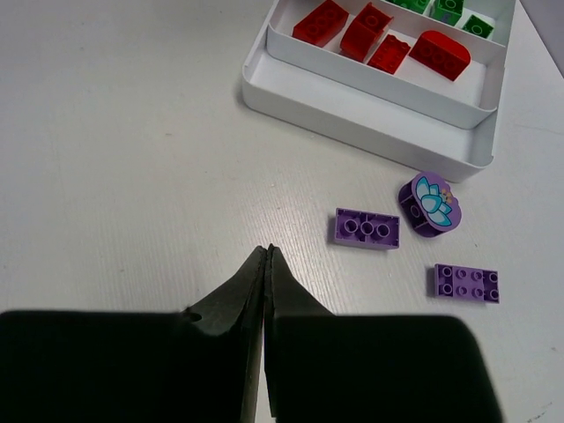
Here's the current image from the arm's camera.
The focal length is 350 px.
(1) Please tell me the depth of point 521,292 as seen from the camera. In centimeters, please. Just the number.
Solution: 35.4
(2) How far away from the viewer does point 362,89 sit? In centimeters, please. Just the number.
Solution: 39.3
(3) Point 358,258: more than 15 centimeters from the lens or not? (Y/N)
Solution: Y
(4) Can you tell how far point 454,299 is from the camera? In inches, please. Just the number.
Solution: 13.5
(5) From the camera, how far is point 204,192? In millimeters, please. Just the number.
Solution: 347
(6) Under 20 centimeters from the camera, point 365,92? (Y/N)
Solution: N
